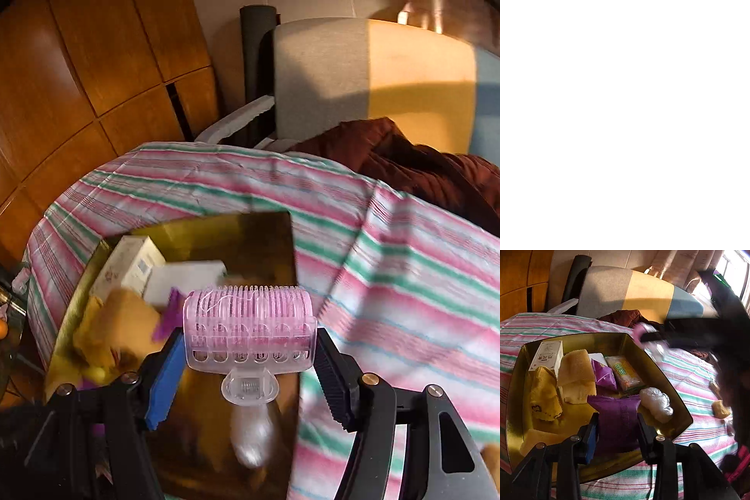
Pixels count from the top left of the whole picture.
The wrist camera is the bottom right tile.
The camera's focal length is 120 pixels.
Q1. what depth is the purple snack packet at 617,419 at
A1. I'd estimate 0.102 meters.

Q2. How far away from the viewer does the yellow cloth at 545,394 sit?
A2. Looks like 0.131 meters.

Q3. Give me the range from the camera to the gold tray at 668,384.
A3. The gold tray at 668,384 sits about 0.215 meters away.

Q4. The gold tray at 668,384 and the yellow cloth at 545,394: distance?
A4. Roughly 0.207 meters in a straight line.

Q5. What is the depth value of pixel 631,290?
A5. Roughly 0.768 meters from the viewpoint.

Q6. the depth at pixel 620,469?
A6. That's 0.095 meters.

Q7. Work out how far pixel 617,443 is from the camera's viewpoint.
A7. Pixel 617,443 sits about 0.094 meters away.

